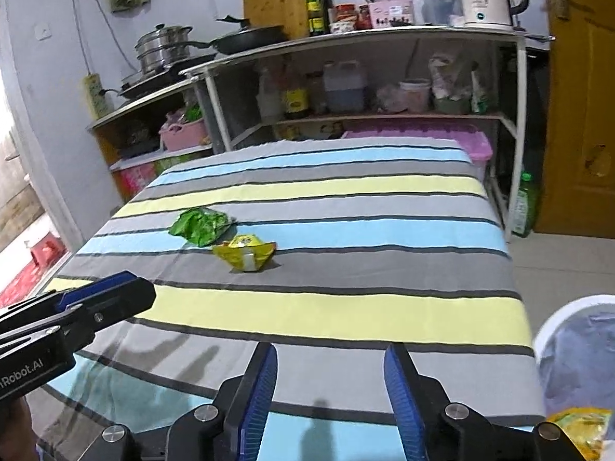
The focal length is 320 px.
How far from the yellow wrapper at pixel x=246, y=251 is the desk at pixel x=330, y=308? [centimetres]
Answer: Approx. 9 cm.
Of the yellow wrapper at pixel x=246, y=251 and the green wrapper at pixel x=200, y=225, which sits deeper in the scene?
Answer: The green wrapper.
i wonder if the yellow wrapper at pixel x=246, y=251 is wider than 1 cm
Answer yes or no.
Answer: Yes.
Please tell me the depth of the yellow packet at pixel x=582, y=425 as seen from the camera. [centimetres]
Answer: Approx. 23 cm.
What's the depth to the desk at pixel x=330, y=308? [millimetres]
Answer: Approx. 237 mm.
